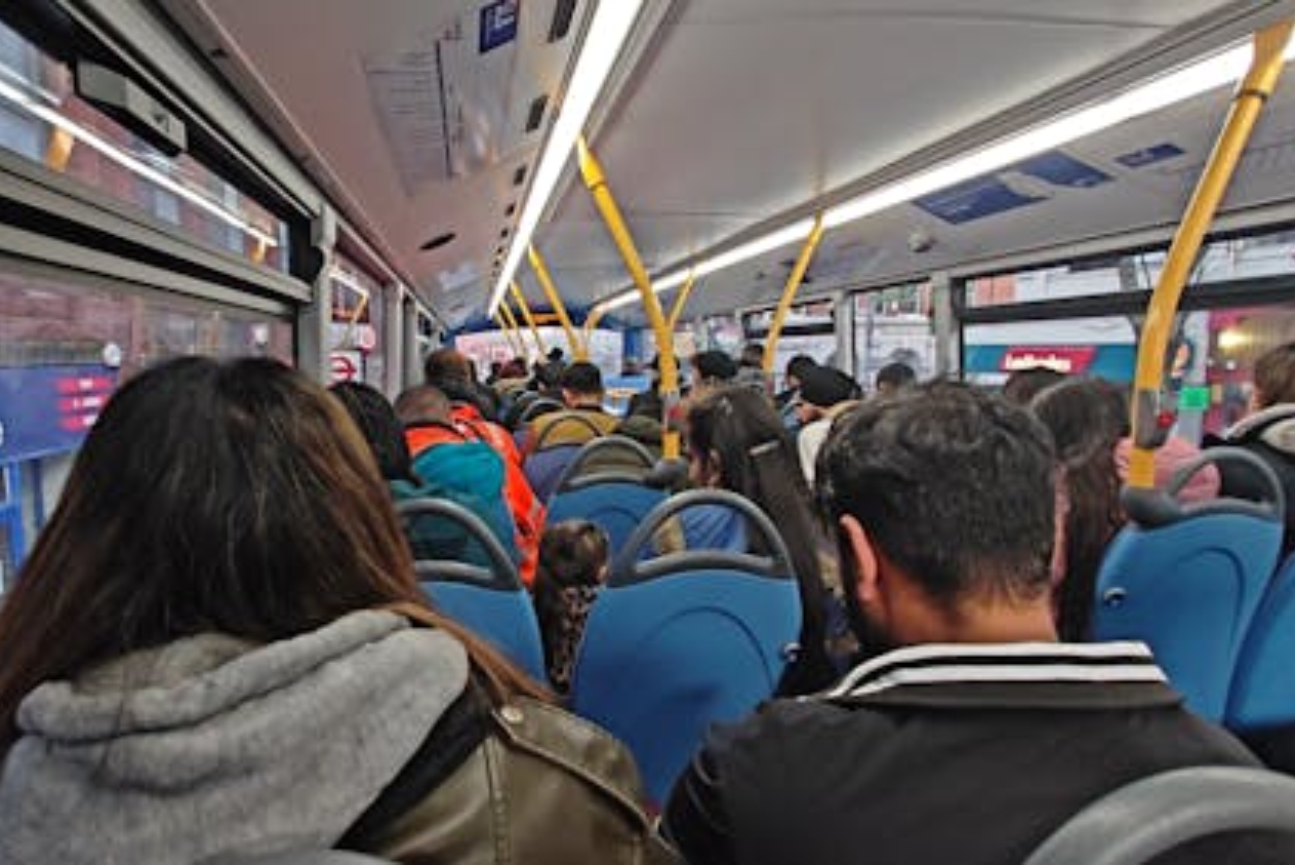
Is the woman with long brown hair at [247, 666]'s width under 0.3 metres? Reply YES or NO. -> NO
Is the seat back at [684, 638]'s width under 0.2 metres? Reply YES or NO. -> NO
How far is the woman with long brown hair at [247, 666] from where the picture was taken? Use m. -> 0.7 metres
